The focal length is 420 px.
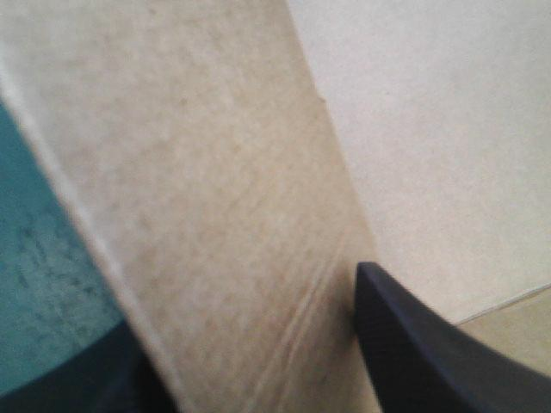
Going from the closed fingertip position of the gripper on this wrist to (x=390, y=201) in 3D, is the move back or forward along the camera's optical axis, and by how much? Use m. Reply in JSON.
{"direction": "forward", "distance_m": 0.067}

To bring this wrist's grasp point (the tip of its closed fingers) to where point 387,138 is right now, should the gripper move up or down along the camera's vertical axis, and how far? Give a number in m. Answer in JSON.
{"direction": "up", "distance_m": 0.052}

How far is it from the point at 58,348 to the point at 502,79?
0.721 feet

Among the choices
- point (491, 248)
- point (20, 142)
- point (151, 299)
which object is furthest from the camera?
point (491, 248)

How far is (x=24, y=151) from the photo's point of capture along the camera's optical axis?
0.168 m

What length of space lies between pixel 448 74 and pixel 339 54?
46 mm

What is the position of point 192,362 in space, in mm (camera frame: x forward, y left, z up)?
(74, 14, -31)

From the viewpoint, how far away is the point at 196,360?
0.075 metres

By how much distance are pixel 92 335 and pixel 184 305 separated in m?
0.133

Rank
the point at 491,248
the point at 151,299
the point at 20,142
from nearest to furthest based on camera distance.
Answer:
the point at 151,299
the point at 20,142
the point at 491,248

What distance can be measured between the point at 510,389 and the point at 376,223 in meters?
0.128

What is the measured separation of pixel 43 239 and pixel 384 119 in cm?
15.0

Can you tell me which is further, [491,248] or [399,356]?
[491,248]

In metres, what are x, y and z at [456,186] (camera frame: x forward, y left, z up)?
(0.187, -0.081, 0.000)

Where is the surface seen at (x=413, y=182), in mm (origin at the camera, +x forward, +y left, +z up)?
(186, -62, 1)

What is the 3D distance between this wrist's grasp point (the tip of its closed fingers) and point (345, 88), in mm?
97

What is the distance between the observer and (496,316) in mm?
198

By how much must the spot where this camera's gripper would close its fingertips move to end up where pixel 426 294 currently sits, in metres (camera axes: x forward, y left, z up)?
(0.073, -0.068, -0.018)

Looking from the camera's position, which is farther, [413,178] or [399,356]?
[413,178]

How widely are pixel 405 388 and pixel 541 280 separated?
0.152 meters

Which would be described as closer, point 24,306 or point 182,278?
point 182,278

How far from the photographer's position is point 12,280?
17.8cm

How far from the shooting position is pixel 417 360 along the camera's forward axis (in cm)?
7.5

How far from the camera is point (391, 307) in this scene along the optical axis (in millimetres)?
91

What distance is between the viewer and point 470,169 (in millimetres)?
186

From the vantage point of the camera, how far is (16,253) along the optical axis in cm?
17.6

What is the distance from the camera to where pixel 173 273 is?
0.246ft
